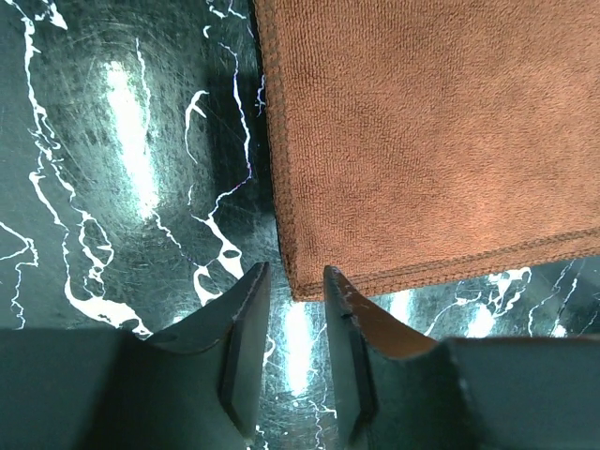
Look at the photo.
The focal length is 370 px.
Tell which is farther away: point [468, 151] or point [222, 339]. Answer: Point [468, 151].
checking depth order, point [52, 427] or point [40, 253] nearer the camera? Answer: Point [52, 427].
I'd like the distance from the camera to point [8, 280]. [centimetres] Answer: 15.1 centimetres.
